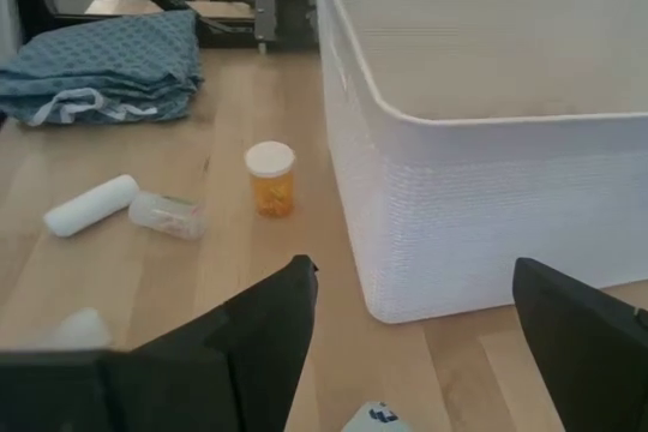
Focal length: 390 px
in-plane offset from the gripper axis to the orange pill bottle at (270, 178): left by 11.0 centimeters, then down by 3.6 centimeters
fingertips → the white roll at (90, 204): 36.9 centimeters
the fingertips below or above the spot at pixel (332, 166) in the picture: below
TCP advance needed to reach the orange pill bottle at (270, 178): 24.4 centimeters
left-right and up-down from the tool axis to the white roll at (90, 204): left by 27.6 centimeters, then down by 5.8 centimeters
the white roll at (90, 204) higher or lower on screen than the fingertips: higher
